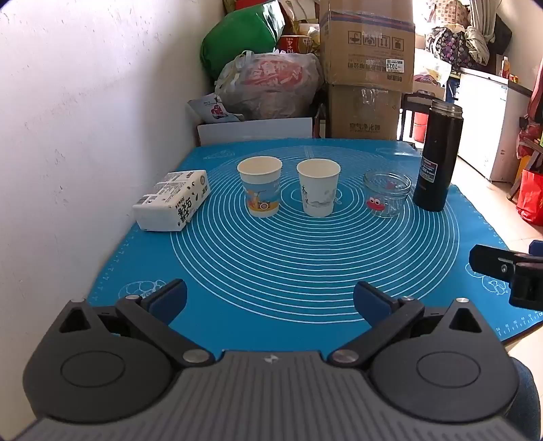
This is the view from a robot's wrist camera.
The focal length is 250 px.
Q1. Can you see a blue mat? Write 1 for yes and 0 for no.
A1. 1

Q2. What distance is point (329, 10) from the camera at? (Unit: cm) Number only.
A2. 48.8

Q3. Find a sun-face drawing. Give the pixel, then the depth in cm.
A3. can't see any sun-face drawing

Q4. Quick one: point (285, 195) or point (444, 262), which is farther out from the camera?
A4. point (285, 195)

